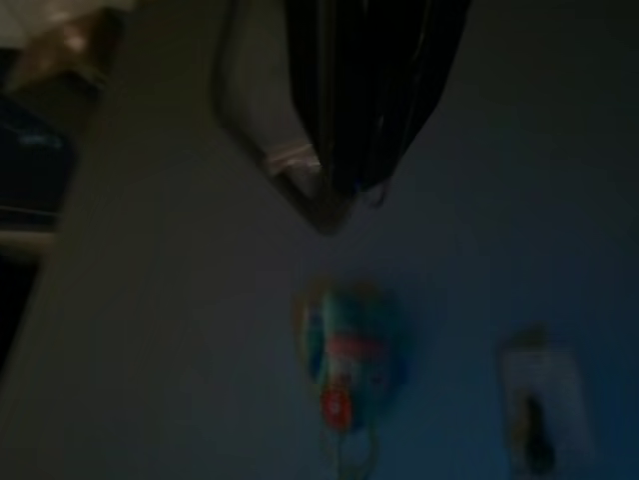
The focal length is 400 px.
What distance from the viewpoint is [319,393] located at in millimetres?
295

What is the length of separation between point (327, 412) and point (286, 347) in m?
0.061

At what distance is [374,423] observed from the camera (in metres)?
0.291

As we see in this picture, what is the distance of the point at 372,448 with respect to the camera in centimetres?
28.7

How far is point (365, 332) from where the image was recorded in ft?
0.960

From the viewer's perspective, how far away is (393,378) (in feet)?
0.976

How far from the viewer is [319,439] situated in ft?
0.951

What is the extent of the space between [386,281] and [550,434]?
0.160 meters

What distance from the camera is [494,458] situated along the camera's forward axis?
284 mm

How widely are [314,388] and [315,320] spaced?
0.168 ft

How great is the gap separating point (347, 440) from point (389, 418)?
34 millimetres

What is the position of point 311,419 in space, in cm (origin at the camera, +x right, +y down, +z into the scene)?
(-1.0, 12.8, 29.6)

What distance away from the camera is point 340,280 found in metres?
0.335

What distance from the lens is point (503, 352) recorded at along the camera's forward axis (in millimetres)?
312

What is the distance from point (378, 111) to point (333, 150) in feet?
0.044

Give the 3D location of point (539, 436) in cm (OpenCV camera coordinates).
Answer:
(15.4, 13.7, 28.7)

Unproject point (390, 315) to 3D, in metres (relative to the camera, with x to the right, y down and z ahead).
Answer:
(0.051, 0.053, 0.308)

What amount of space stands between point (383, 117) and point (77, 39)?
1085mm
